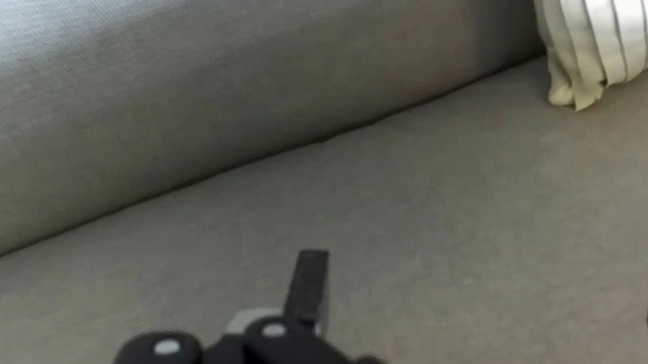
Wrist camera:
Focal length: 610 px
Camera-to-point (244, 194) range in centimetres?
Answer:
38.3 centimeters.
How far does the camera sit from point (645, 279) in centimetres?
Answer:
26.8 centimeters.
What's the length of the vector from point (1, 360) to point (228, 83) in centimetres?
Answer:
20.5 centimeters.
Point (549, 184) and point (228, 83): which one is nearer to the camera?
Answer:
Point (549, 184).
